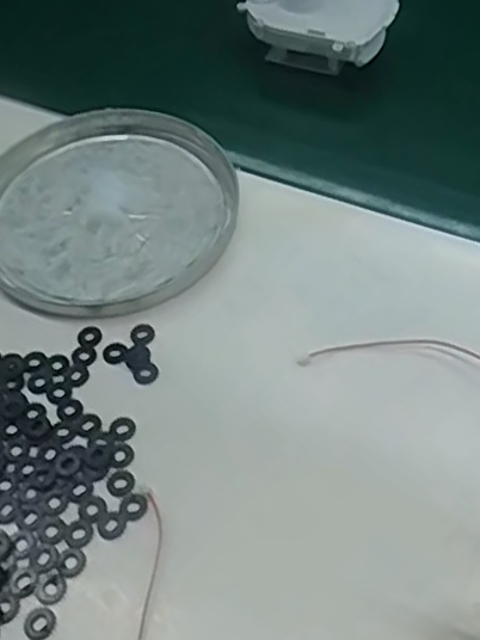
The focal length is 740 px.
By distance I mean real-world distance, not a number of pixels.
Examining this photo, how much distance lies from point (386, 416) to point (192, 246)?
0.412ft

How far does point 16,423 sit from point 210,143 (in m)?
0.179

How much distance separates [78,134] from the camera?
40.6 cm

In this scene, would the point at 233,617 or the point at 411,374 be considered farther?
the point at 411,374

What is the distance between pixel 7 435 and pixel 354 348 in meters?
0.149

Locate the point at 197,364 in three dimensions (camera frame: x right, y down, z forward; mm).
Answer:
(-18, 19, 324)

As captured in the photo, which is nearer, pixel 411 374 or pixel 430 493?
pixel 430 493

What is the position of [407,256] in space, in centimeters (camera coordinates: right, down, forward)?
(7.9, -3.0, 34.9)

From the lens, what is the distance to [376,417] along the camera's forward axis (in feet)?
1.001

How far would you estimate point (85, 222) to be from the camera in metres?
0.376

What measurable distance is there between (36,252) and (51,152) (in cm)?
6.9

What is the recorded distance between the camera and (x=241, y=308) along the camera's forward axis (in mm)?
339

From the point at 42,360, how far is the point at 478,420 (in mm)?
186

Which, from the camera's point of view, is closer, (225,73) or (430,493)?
(430,493)

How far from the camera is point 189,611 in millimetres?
260

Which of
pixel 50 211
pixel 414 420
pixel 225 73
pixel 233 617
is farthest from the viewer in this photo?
pixel 225 73

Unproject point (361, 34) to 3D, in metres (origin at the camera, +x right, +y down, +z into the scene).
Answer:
(0.069, -0.162, 0.417)

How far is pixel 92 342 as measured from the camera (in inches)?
13.06

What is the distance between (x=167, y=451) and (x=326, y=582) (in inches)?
3.11

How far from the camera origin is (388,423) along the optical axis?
304mm

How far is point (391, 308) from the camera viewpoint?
33.2 centimetres

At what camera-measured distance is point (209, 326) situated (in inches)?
13.24

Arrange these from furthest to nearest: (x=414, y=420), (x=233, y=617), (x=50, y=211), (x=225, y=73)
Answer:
(x=225, y=73), (x=50, y=211), (x=414, y=420), (x=233, y=617)
